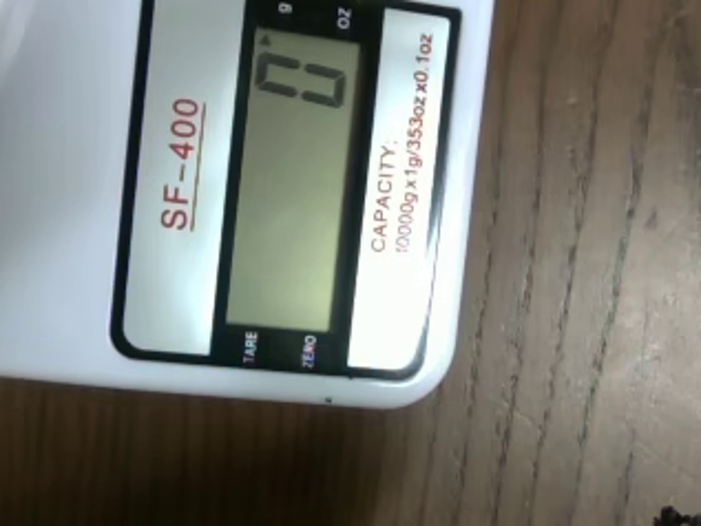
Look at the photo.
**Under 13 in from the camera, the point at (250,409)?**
Yes.

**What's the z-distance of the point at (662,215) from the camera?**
6.1 in.

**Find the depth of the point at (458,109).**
5.3 in.

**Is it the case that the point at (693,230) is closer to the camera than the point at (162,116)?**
No.

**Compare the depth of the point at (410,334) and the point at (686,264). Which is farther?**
The point at (686,264).

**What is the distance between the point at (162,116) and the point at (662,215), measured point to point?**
4.1 in.

